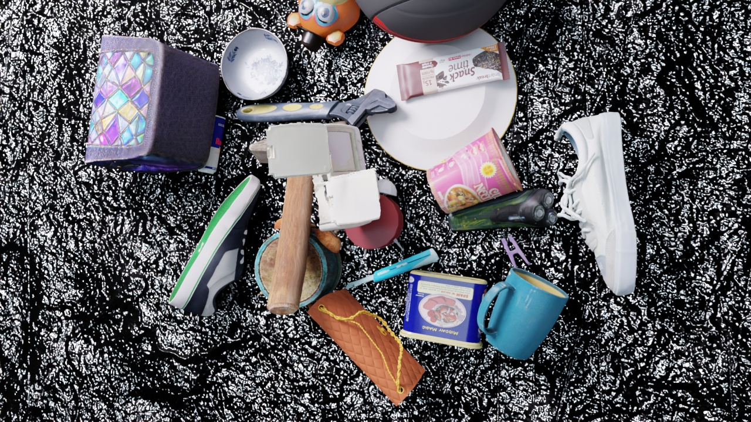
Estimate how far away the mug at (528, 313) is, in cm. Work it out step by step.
Edge pixels: (542, 277), (495, 348)
Physical span across the view: about 11.3 cm
Span in the image = sqrt((542 - 495)^2 + (348 - 277)^2) = 85 px
Focal length: about 540 px
Distance from the camera = focal length * physical span / span in the image = 540 * 11.3 / 85 = 71.8 cm
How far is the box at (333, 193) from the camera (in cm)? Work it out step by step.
Edge pixels: (269, 173), (376, 174)
Physical span across the view: about 13.5 cm
Span in the image = sqrt((376 - 269)^2 + (174 - 173)^2) = 107 px
Distance from the camera = focal length * physical span / span in the image = 540 * 13.5 / 107 = 68.1 cm
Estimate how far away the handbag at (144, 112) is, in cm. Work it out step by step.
Edge pixels: (155, 39), (137, 171)
Physical span across the view: about 21.3 cm
Span in the image = sqrt((155 - 137)^2 + (171 - 39)^2) = 133 px
Distance from the camera = focal length * physical span / span in the image = 540 * 21.3 / 133 = 86.5 cm
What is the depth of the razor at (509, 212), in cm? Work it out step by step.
Edge pixels: (448, 221), (557, 212)
Physical span across the view: about 15.2 cm
Span in the image = sqrt((557 - 448)^2 + (221 - 212)^2) = 109 px
Distance from the camera = focal length * physical span / span in the image = 540 * 15.2 / 109 = 75.3 cm
